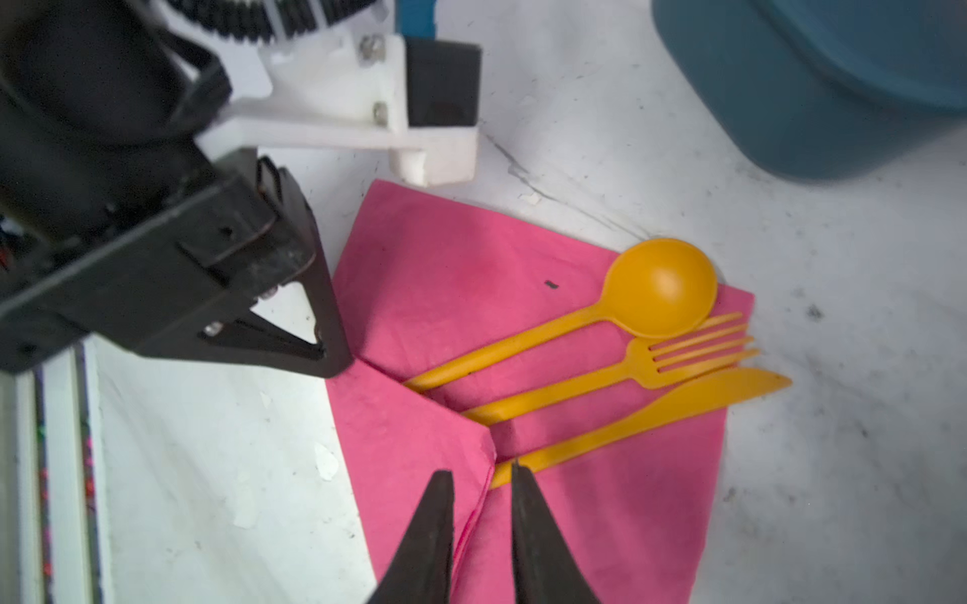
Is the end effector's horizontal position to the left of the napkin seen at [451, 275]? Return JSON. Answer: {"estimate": false}
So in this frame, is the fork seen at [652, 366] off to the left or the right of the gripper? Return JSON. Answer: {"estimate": "right"}
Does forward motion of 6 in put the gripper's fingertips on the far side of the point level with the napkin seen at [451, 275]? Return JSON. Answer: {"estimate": true}
